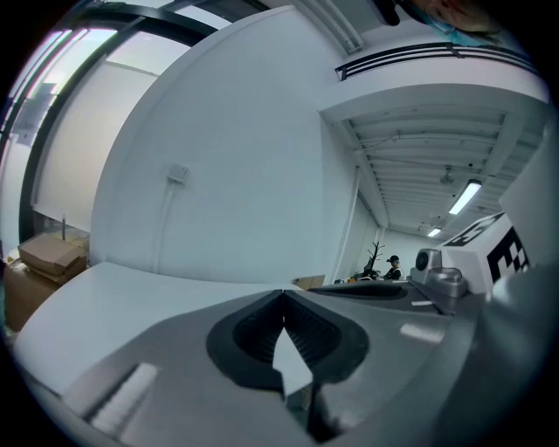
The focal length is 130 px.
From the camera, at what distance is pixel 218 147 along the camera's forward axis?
584mm

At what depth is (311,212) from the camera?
3.744 feet

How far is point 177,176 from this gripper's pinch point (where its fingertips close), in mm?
666

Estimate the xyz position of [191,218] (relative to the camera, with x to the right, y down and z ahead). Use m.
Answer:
(-0.436, -0.031, 0.569)

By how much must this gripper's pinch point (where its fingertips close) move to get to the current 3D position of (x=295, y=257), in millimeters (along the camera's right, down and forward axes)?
(116, 220, 987)

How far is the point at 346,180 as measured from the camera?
1.51 m

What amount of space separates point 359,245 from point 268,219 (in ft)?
8.55

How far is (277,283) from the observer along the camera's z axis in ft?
3.29

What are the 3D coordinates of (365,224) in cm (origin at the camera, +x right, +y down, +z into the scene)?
(195.5, -0.7, 274.3)

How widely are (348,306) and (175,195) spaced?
710mm

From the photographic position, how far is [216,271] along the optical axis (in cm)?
67.8

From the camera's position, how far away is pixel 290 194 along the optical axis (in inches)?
37.21

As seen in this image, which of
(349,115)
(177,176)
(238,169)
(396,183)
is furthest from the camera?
(396,183)

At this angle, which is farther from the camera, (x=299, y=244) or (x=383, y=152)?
(x=383, y=152)

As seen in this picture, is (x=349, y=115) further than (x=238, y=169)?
Yes

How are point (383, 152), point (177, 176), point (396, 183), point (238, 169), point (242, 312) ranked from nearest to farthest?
1. point (242, 312)
2. point (177, 176)
3. point (238, 169)
4. point (383, 152)
5. point (396, 183)

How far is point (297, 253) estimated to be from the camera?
1104 mm

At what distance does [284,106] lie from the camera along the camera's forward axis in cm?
77.2

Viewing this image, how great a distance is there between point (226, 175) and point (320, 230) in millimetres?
1000

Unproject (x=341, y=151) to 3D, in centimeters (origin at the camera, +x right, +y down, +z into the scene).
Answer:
(72.1, -87.6, 136.0)

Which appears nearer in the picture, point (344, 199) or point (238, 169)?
point (238, 169)

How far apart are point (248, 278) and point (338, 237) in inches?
48.22

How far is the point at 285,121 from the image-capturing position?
2.630ft

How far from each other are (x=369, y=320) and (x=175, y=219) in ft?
2.36

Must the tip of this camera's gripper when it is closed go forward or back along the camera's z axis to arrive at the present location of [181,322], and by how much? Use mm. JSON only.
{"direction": "back", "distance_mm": 64}

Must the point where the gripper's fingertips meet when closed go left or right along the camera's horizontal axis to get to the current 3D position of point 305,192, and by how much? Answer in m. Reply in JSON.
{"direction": "right", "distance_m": 0.190}

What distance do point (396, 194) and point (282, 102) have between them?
2755mm
